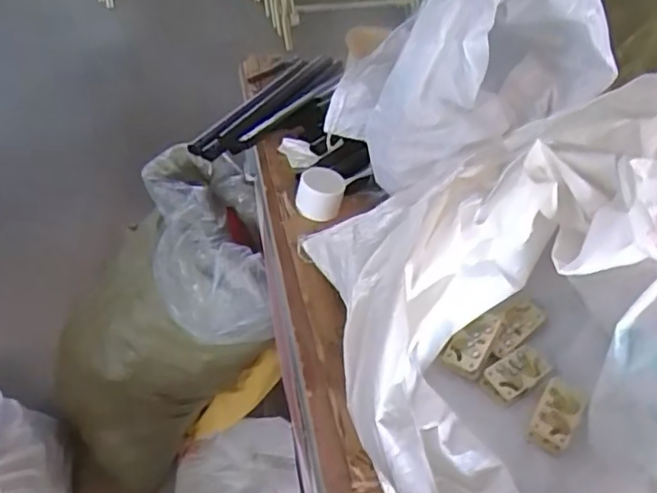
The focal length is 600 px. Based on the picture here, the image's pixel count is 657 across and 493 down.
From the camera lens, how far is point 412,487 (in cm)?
42.3

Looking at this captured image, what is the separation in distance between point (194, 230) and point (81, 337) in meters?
0.395

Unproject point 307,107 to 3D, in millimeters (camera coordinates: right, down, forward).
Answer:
(-34, -229, 987)

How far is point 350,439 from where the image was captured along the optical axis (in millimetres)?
613

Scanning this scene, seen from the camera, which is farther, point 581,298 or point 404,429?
point 581,298

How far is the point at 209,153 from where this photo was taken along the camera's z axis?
94.0 centimetres

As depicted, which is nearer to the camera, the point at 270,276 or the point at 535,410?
the point at 535,410

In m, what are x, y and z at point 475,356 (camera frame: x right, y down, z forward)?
(0.165, 0.122, 0.668)

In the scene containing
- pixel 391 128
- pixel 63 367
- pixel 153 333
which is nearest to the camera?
pixel 391 128

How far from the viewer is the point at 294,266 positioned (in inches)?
31.53

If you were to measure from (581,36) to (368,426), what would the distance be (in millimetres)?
560

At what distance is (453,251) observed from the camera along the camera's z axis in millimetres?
510

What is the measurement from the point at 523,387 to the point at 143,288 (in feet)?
2.713

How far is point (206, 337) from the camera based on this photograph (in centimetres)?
119.5

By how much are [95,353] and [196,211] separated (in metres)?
0.390

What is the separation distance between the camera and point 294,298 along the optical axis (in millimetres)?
772

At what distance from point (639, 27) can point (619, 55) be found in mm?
53

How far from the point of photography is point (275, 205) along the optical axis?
0.894m

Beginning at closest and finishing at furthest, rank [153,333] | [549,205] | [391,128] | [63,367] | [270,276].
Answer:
1. [549,205]
2. [391,128]
3. [270,276]
4. [153,333]
5. [63,367]

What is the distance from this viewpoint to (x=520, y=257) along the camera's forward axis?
662 mm

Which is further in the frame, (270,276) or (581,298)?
(270,276)

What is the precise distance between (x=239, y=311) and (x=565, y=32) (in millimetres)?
732

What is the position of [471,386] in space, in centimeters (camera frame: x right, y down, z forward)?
(16.0, 15.7, 66.8)
